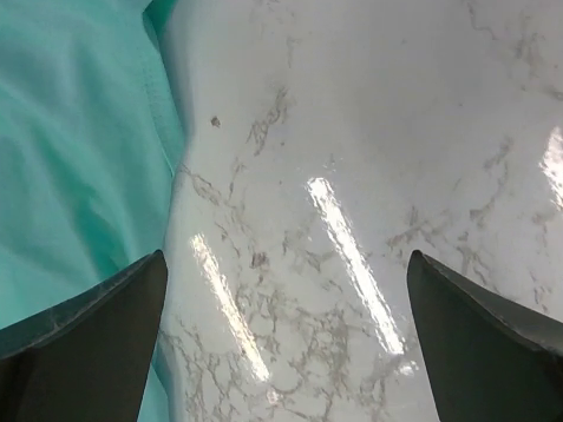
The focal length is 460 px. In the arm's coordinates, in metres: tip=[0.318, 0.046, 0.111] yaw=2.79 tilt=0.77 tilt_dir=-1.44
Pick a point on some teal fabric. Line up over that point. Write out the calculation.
Teal fabric: pixel (51, 138)
Spot straight below the gripper: (365, 206)
Gap right in the picture ≈ -0.216 m
Gap up in the picture ≈ 0.029 m
Picture right, in the arm's axes = (cos(yaw), sin(yaw)) = (cos(2.79), sin(2.79)) = (-0.939, 0.344)
Picture up, in the arm's axes = (-sin(yaw), cos(yaw)) = (-0.344, -0.939)
Move = gap right × picture right + gap up × picture up = -0.216 × (-0.939, 0.344) + 0.029 × (-0.344, -0.939) = (0.193, -0.102) m
New position = tip + move = (0.318, 0.046) + (0.193, -0.102) = (0.511, -0.056) m
Distance to move = √(0.193² + (-0.102)²) = 0.218 m
Already lined up (within 0.02 m)? 0.218 ≥ 0.02, so no
